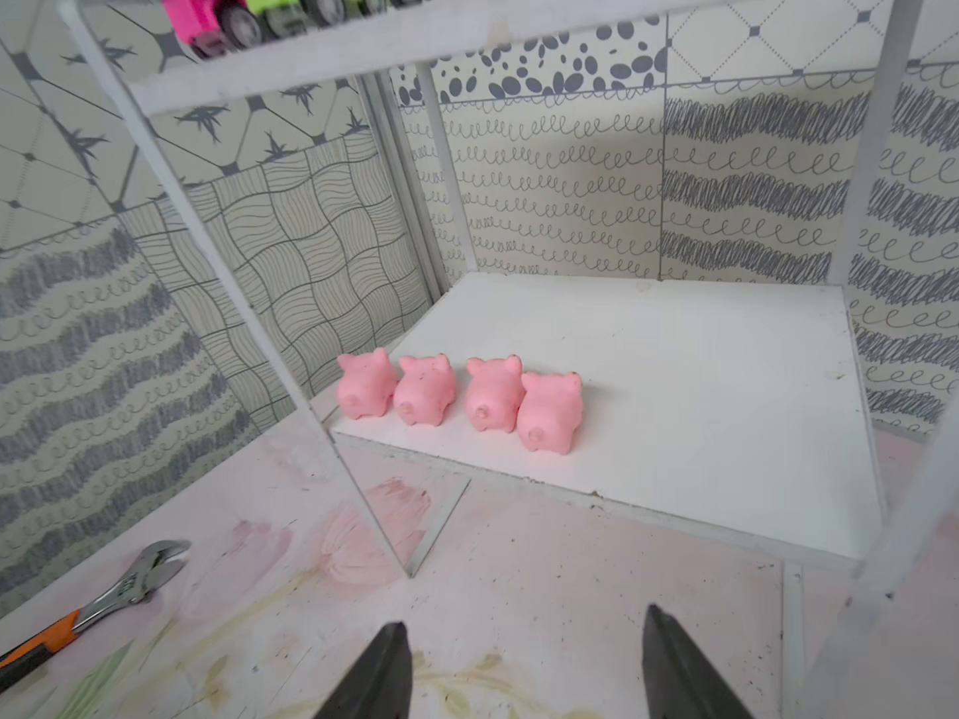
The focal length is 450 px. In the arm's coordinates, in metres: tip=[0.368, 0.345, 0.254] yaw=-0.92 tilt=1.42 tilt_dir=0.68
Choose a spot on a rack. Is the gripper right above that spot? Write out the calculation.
Rack: pixel (770, 484)
Spot straight below the gripper: below the picture
Error right in the picture ~ 0.097 m
Error up in the picture ~ 0.087 m
Picture right, in the arm's axes = (cos(yaw), sin(yaw)) = (cos(-0.92), sin(-0.92)) = (0.606, -0.796)
Picture up, in the arm's axes = (-sin(yaw), cos(yaw)) = (0.796, 0.606)
Move = error right * picture right + error up * picture up = 0.097 * (0.606, -0.796) + 0.087 * (0.796, 0.606) = (0.128, -0.024) m
Goal = tip + move = (0.368, 0.345) + (0.128, -0.024) = (0.496, 0.321) m
Distance to move = sqrt(0.128**2 + (-0.024)**2) = 0.130 m
Lined up (within 0.02 m)? 0.130 >= 0.02, so no
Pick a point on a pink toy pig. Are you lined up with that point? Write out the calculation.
Pink toy pig: pixel (550, 418)
Spot straight below the gripper: below the picture
Error right in the picture ~ 0.005 m
Error up in the picture ~ 0.118 m
Picture right, in the arm's axes = (cos(yaw), sin(yaw)) = (cos(-0.92), sin(-0.92)) = (0.606, -0.796)
Picture up, in the arm's axes = (-sin(yaw), cos(yaw)) = (0.796, 0.606)
Move = error right * picture right + error up * picture up = 0.005 * (0.606, -0.796) + 0.118 * (0.796, 0.606) = (0.097, 0.068) m
Goal = tip + move = (0.368, 0.345) + (0.097, 0.068) = (0.465, 0.413) m
Distance to move = sqrt(0.097**2 + 0.068**2) = 0.118 m
Lined up (within 0.02 m)? 0.118 >= 0.02, so no
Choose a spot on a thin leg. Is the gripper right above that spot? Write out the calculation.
Thin leg: pixel (792, 660)
Spot straight below the gripper: below the picture
Error right in the picture ~ 0.137 m
Error up in the picture ~ 0.091 m
Picture right, in the arm's axes = (cos(yaw), sin(yaw)) = (cos(-0.92), sin(-0.92)) = (0.606, -0.796)
Picture up, in the arm's axes = (-sin(yaw), cos(yaw)) = (0.796, 0.606)
Move = error right * picture right + error up * picture up = 0.137 * (0.606, -0.796) + 0.091 * (0.796, 0.606) = (0.155, -0.054) m
Goal = tip + move = (0.368, 0.345) + (0.155, -0.054) = (0.523, 0.291) m
Distance to move = sqrt(0.155**2 + (-0.054)**2) = 0.164 m
Lined up (within 0.02 m)? 0.164 >= 0.02, so no
